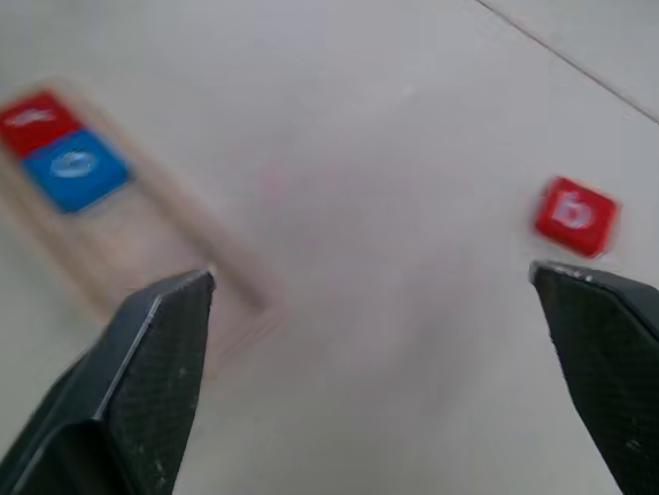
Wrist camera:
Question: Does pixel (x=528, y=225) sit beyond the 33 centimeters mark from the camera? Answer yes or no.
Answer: no

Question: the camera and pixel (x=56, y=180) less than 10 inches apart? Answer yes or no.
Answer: yes

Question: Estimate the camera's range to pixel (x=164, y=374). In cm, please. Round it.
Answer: 7

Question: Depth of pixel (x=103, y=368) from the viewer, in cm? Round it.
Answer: 6

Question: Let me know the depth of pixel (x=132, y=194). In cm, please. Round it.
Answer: 19

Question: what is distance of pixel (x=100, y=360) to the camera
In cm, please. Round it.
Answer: 6

